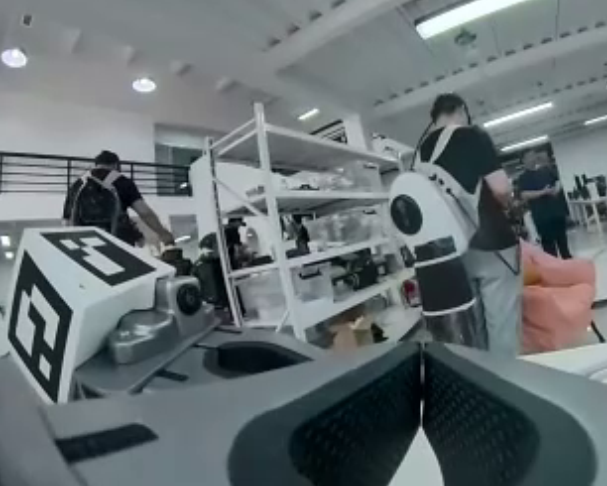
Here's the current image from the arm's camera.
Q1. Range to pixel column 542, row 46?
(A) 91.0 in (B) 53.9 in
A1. (A) 91.0 in

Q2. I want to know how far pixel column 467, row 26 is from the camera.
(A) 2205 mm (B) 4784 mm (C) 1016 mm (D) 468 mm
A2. (A) 2205 mm

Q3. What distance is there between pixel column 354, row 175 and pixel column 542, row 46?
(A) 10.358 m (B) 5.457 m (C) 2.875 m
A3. (C) 2.875 m

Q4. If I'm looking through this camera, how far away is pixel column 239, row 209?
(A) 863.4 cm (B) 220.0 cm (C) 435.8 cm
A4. (B) 220.0 cm

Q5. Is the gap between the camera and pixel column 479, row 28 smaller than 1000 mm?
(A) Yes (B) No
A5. (B) No

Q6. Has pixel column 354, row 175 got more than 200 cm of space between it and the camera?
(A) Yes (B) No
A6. (A) Yes

